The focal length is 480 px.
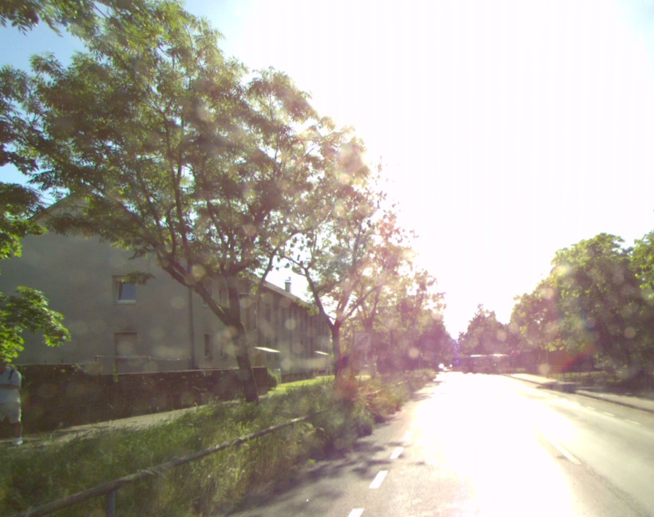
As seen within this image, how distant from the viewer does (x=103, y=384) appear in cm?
1468

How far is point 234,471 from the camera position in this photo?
6383 millimetres

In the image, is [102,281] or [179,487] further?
[102,281]

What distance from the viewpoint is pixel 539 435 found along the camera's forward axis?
9353 millimetres

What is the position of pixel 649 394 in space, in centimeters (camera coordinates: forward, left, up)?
(1775, -1406, -555)

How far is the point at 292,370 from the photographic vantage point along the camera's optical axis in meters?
42.6

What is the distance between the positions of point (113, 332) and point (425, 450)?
69.6ft

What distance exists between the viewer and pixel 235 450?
22.0 feet

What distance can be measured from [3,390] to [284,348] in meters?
31.2

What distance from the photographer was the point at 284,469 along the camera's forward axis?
301 inches

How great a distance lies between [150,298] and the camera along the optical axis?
26402 mm

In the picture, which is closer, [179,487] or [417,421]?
[179,487]

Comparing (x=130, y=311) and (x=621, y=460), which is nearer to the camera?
(x=621, y=460)

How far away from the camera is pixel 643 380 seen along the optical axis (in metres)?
22.1

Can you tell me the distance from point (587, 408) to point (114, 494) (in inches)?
592

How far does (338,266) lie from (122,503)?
69.0ft

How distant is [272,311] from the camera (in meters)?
38.5

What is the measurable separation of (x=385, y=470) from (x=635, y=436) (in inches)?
248

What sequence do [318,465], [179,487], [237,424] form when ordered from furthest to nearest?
[237,424]
[318,465]
[179,487]

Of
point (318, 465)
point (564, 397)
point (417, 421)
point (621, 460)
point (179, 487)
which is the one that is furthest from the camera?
point (564, 397)

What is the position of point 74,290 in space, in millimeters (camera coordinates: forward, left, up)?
(27118, 11362, -1927)

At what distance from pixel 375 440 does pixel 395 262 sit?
41.5 ft

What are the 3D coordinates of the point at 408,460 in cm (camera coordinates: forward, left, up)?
(783, -135, -346)
